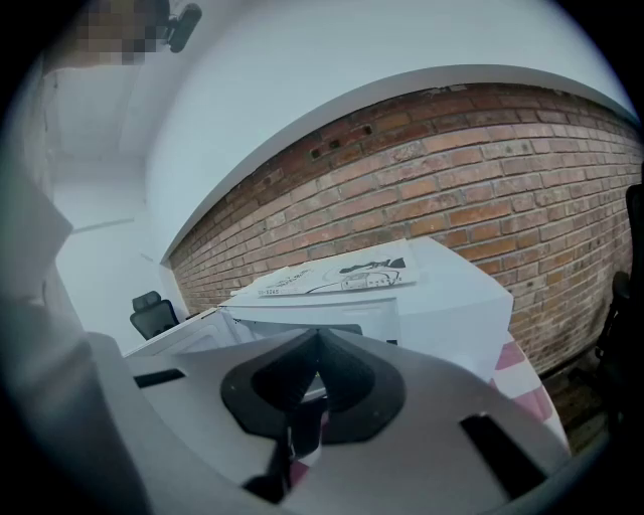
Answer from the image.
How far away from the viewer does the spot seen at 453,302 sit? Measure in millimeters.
91

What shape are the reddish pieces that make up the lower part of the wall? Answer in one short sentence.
They are rectangular.

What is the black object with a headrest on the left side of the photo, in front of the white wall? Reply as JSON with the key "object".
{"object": "office chair"}

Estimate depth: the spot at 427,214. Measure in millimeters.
394

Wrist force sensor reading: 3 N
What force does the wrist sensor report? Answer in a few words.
3 N

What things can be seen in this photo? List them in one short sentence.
There is a gripper, a brick wall, black office chairs, a white box-like object, a flat item printed with a line drawing, and a pink and white checked surface.

